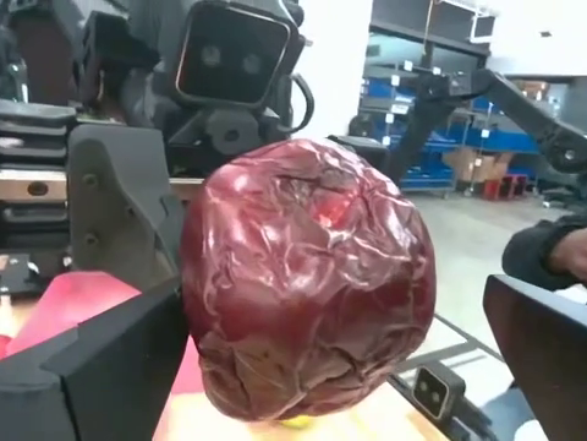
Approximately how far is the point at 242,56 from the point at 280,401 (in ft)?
0.434

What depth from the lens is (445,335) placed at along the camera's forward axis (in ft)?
7.245

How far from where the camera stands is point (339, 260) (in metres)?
0.083

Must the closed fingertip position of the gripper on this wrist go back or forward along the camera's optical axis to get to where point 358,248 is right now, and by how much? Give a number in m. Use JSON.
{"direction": "back", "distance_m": 0.023}

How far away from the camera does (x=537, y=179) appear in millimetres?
5095

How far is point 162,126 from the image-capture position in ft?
0.558

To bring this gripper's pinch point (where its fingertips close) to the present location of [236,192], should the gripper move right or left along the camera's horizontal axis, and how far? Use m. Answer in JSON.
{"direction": "left", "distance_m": 0.028}

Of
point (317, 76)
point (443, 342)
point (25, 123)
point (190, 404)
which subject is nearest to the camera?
point (25, 123)

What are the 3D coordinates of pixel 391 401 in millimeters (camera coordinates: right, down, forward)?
(112, 205, 441)

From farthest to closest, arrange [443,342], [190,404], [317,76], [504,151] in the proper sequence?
[504,151]
[317,76]
[443,342]
[190,404]

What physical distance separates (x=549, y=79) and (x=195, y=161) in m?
5.692

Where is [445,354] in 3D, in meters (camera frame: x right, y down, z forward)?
(0.798, 0.701, 2.023)

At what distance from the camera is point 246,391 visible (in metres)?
0.088

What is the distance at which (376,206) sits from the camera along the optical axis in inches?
3.62

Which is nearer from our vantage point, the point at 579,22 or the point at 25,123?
the point at 25,123

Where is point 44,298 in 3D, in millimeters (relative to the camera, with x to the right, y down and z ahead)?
(-299, 94, 486)

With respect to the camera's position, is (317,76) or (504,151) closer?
(317,76)

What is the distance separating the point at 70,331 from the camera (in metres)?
0.073

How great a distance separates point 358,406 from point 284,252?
40.6 centimetres

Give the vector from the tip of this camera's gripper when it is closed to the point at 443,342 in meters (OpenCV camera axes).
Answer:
(0.813, 0.652, 2.028)

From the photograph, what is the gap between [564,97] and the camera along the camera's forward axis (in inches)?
177.81

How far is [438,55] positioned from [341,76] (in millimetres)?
1524

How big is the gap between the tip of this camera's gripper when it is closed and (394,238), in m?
0.027

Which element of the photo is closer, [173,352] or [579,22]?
[173,352]

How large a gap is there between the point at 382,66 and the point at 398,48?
0.306 meters

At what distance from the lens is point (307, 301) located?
0.079 m

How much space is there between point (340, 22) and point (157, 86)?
4.495 meters
